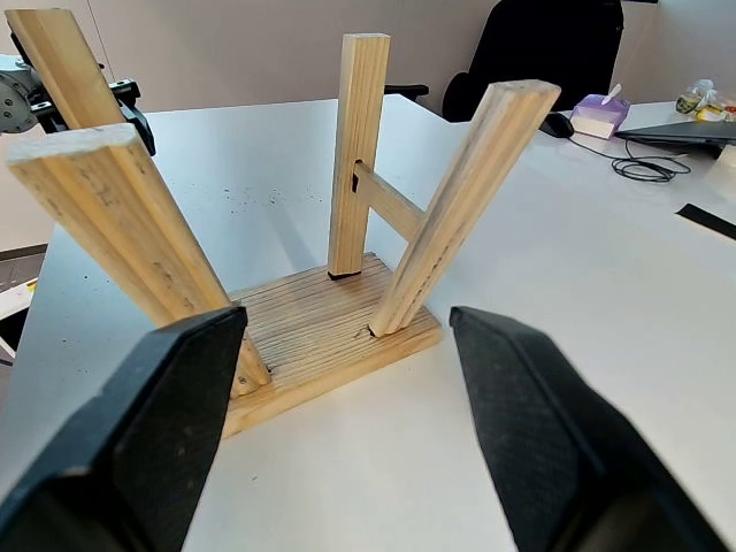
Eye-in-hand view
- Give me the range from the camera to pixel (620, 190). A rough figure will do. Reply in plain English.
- The image puts pixel (620, 190) at a depth of 0.58m.
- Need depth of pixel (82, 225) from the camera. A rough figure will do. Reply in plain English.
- Pixel (82, 225) sits 0.13m from the camera.
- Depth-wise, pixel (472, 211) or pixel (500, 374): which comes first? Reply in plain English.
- Looking at pixel (472, 211) and pixel (500, 374), what sits nearer the lens is pixel (500, 374).
